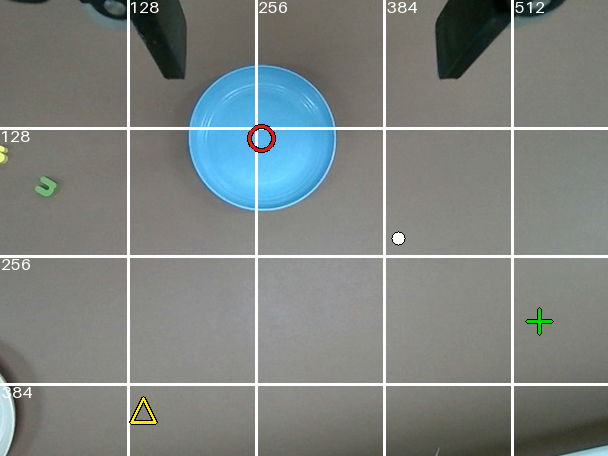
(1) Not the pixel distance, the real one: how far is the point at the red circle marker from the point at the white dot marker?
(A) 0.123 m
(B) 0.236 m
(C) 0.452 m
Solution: B
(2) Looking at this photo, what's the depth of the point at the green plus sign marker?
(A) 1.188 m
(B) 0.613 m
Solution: B
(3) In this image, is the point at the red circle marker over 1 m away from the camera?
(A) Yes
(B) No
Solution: B
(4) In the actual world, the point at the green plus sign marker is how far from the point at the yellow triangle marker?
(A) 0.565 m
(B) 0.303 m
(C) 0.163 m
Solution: A
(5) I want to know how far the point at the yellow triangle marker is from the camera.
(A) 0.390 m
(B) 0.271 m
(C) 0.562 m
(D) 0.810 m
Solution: C
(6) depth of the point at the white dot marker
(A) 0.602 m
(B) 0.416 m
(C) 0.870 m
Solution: A
